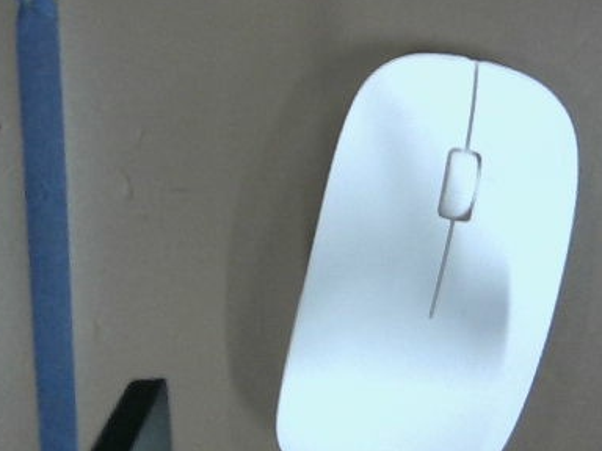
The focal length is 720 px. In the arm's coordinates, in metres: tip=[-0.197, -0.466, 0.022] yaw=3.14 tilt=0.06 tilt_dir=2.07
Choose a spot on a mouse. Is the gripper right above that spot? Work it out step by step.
Mouse: pixel (446, 223)
Spot straight below the gripper: (385, 381)
Gap right in the picture ≈ 0.013 m
Gap up in the picture ≈ 0.037 m
Picture right, in the arm's axes = (cos(yaw), sin(yaw)) = (cos(3.14), sin(3.14)) = (-1.000, 0.002)
Picture up, in the arm's axes = (-sin(yaw), cos(yaw)) = (-0.002, -1.000)
Move = gap right × picture right + gap up × picture up = 0.013 × (-1.000, 0.002) + 0.037 × (-0.002, -1.000) = (-0.013, -0.037) m
New position = tip + move = (-0.197, -0.466) + (-0.013, -0.037) = (-0.210, -0.503) m
Distance to move = √((-0.013)² + (-0.037)²) = 0.039 m
Lined up (within 0.02 m)? 0.039 ≥ 0.02, so no
